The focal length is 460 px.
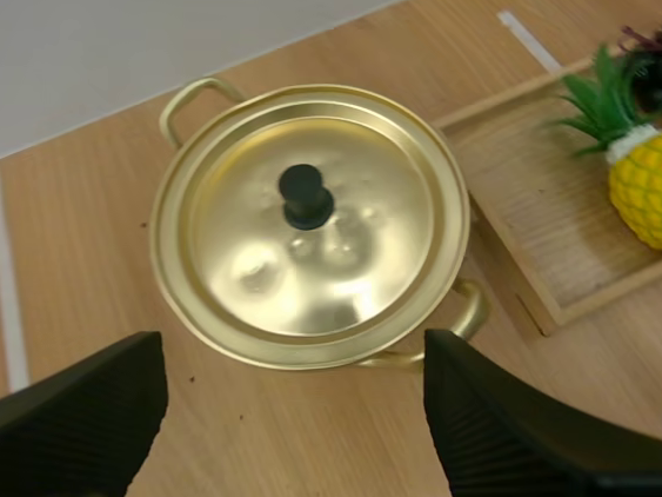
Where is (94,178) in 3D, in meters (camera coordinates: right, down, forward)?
(-0.185, -0.055, 0.359)

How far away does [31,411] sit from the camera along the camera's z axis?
0.241ft

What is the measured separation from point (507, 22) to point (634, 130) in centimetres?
17.1

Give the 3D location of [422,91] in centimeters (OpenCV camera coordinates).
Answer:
(7.3, -12.6, 36.0)

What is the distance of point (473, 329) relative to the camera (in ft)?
0.643

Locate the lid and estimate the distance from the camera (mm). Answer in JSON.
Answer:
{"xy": [311, 230], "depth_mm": 235}

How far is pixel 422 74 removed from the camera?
366 mm

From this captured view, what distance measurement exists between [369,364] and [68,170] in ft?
0.972

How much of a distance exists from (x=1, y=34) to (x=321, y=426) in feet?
1.052

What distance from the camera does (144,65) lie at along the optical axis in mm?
355

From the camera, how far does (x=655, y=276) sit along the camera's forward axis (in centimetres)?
26.1

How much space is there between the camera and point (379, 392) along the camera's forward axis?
0.275 meters

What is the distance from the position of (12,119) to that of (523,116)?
15.24 inches

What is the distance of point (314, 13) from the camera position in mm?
378

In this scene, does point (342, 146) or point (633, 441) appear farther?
point (342, 146)

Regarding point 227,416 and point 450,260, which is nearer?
point 450,260

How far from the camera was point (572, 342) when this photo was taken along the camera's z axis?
27.4 centimetres

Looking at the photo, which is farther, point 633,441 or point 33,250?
point 33,250
